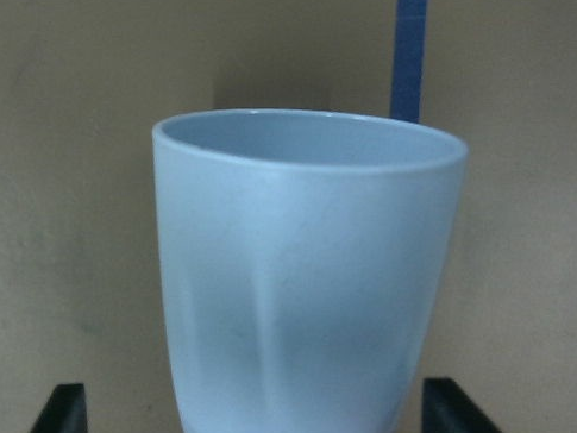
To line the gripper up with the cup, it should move one centimetre right and six centimetres up.
